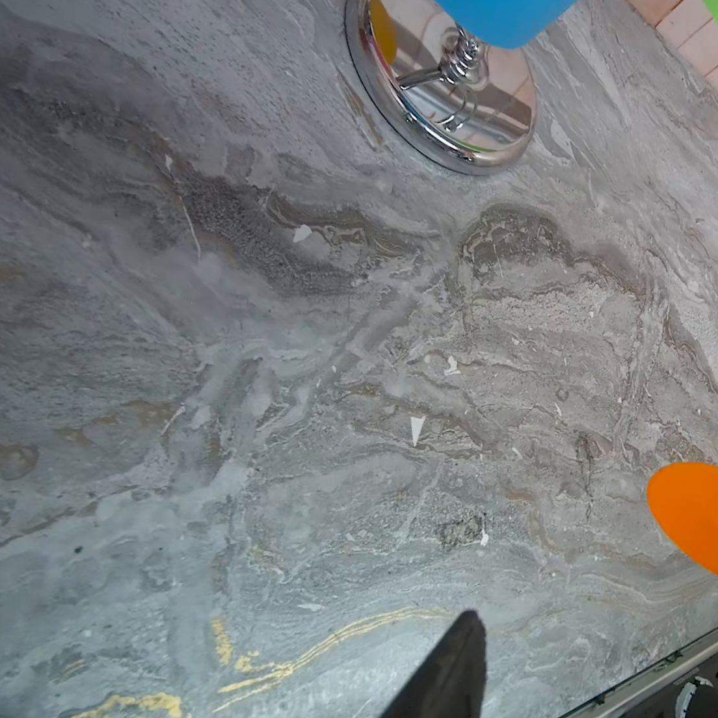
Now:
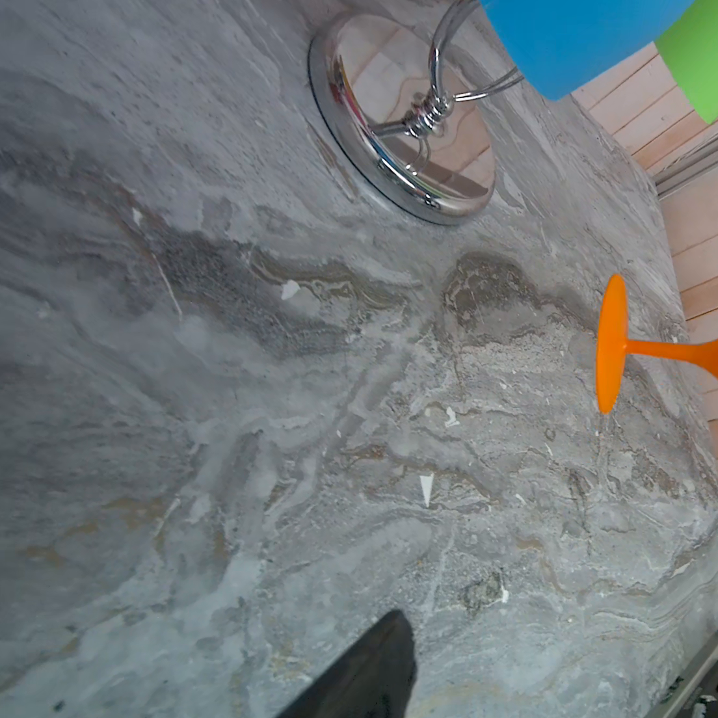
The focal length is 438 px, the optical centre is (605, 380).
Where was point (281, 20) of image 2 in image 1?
out of view
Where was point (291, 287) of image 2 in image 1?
[304, 231]
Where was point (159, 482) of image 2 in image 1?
[168, 391]
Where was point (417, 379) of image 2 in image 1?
[420, 326]
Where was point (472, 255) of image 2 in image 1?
[500, 207]
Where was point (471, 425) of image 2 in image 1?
[473, 375]
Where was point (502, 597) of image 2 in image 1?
[481, 540]
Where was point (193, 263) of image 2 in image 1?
[214, 205]
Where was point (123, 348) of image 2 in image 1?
[148, 276]
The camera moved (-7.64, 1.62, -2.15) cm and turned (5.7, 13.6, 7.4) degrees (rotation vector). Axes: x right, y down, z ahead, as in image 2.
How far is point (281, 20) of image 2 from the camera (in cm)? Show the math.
In image 1: out of view, so can't triangulate
Depth by eye ≈ 28.0 cm
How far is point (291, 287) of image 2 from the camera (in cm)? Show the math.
In image 1: (304, 231)
Lens distortion: small, but non-square pixels can throw off triangulation
Depth by eye ≈ 24.3 cm
